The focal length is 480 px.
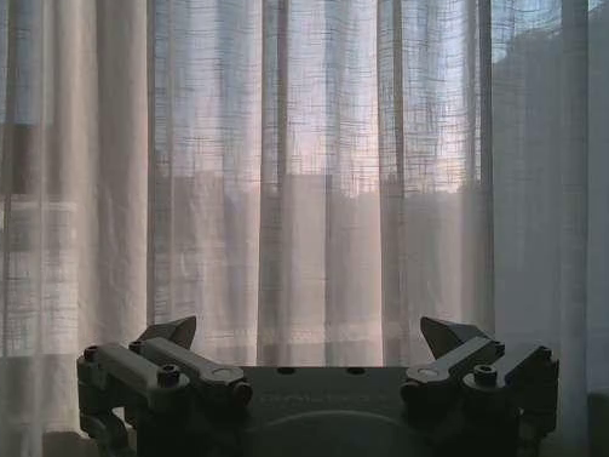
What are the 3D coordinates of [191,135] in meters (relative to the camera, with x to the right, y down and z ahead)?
(-0.180, -0.149, 0.746)

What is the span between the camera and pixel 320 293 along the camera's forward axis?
31.39 inches

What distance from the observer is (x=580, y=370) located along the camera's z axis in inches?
32.44

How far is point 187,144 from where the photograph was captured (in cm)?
74.5

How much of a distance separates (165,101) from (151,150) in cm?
8.2

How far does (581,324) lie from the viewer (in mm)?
822

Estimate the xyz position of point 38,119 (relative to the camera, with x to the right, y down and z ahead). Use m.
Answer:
(-0.407, -0.167, 0.699)

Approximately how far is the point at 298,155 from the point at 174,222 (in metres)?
0.226

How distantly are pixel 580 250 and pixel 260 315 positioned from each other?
55.5 centimetres

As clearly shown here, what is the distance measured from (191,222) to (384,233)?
0.312 m

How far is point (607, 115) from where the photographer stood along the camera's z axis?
83.5 cm

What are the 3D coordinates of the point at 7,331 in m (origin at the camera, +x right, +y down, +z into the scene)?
(-0.449, 0.156, 0.696)

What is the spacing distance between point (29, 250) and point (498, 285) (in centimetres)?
75.1

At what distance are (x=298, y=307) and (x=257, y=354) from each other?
10.1cm

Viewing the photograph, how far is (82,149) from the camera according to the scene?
71.9cm

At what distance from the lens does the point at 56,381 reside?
0.723 metres

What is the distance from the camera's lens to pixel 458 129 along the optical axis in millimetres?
802

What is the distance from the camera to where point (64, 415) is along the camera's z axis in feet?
2.388
